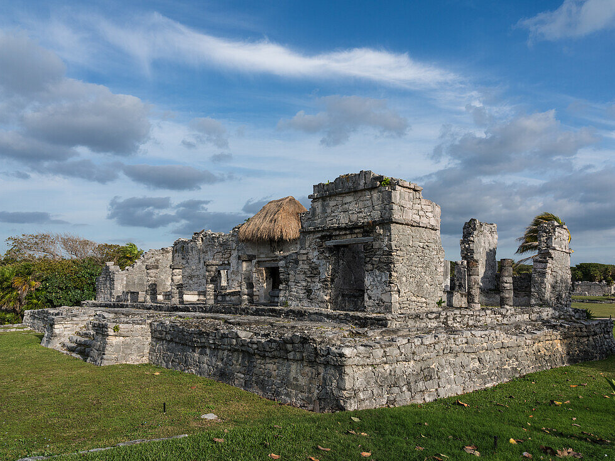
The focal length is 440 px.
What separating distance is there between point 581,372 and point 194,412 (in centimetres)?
718

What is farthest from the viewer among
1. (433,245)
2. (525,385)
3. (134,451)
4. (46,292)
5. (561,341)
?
(46,292)

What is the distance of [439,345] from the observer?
6.37m

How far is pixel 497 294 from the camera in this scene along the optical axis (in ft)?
64.4

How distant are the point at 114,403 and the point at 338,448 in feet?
12.1

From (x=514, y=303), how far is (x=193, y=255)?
1686 centimetres

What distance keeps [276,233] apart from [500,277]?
915 cm

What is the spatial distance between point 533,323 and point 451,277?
1250 centimetres

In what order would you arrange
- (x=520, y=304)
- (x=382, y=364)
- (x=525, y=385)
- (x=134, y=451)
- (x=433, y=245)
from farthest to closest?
(x=520, y=304) > (x=433, y=245) > (x=525, y=385) > (x=382, y=364) > (x=134, y=451)

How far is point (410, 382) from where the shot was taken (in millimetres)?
5914

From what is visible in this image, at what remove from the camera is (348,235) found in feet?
38.4

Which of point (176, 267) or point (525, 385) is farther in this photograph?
point (176, 267)

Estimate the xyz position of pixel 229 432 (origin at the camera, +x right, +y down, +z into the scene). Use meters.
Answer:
(-0.82, 2.13, 4.71)

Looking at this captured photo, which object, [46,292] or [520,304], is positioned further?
[46,292]

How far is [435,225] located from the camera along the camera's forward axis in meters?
11.9

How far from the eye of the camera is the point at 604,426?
204 inches

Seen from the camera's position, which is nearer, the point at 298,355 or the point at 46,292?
the point at 298,355

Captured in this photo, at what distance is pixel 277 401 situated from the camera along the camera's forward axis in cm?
620

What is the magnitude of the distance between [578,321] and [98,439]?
9911 mm

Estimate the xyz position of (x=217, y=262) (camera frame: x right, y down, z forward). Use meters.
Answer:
(-3.22, 1.16, 15.95)

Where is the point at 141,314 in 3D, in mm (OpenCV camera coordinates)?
(-4642, 2352, 12593)

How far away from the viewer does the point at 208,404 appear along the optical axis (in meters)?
6.15

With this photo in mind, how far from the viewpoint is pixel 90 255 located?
33.2 meters
